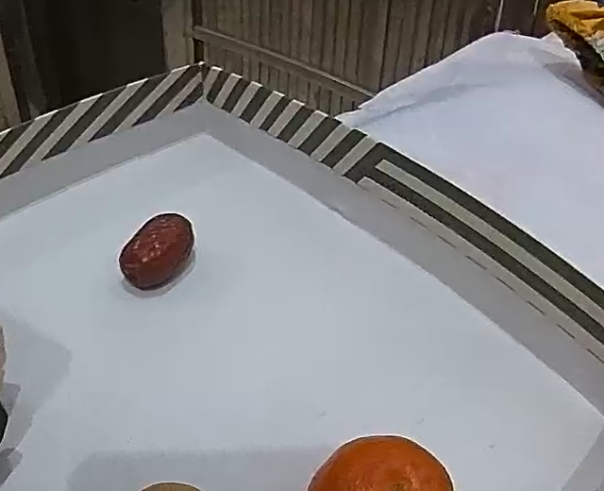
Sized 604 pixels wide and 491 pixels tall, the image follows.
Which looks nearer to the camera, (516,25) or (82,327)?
(82,327)

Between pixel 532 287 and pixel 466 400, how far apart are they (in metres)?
0.044

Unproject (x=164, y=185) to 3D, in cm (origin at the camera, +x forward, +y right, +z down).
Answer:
(23.6, -5.5, -2.6)

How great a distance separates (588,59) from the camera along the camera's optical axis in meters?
0.408

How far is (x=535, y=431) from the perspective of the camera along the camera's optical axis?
0.160m

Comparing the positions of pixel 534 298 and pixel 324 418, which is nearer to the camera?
pixel 324 418

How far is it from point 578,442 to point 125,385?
0.456 ft

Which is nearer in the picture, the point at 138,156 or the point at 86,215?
the point at 86,215

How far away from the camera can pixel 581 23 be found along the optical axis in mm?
391

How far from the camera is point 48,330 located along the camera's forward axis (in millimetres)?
169

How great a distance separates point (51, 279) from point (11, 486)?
0.081 m

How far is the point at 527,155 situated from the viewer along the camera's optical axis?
304 mm

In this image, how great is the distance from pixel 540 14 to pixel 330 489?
667mm

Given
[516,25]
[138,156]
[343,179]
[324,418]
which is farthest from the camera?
[516,25]

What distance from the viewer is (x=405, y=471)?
0.113 metres

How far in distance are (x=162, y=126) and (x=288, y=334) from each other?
0.126 metres

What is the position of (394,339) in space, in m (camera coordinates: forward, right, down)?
(0.182, 0.030, 0.028)

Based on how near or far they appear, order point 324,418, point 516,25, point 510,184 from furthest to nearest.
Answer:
point 516,25 > point 510,184 > point 324,418

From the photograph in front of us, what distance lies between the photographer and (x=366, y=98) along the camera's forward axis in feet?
2.868

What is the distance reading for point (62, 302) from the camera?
179 mm

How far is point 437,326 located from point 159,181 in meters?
0.126

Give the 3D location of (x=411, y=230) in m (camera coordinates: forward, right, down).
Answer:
(0.209, 0.039, -0.006)

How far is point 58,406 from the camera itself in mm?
147
